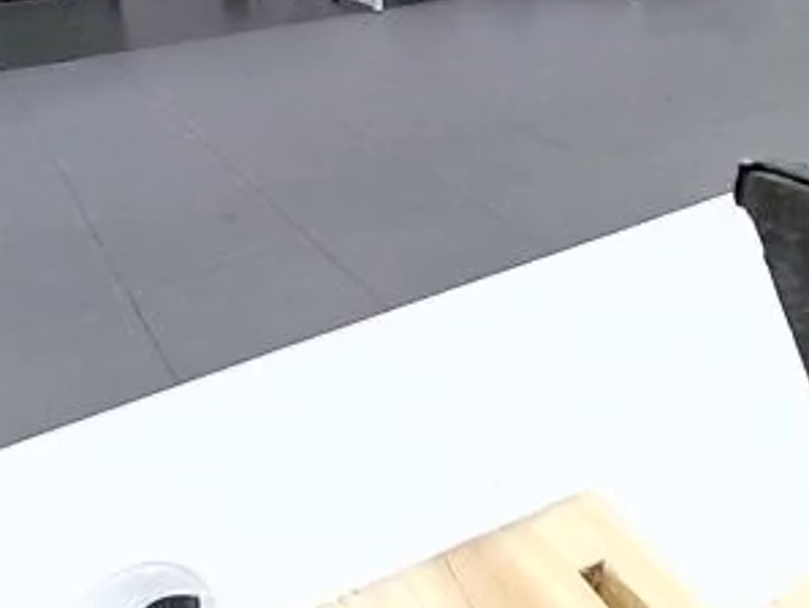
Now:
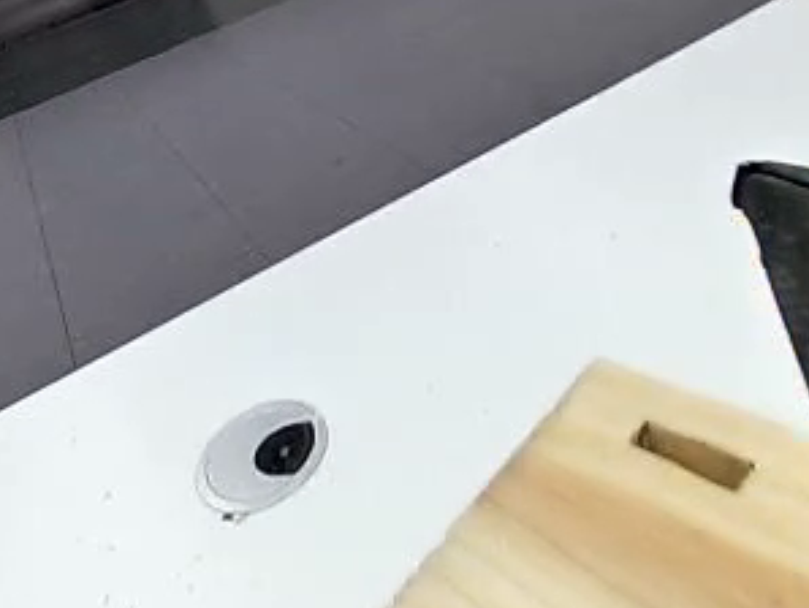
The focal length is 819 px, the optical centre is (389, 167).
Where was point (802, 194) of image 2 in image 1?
on the gripper
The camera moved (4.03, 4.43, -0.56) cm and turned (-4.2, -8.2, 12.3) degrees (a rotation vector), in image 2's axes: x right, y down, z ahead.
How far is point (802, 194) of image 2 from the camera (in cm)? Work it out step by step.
In image 1: it moves with the camera, so can't triangulate
Estimated depth: about 8.1 cm
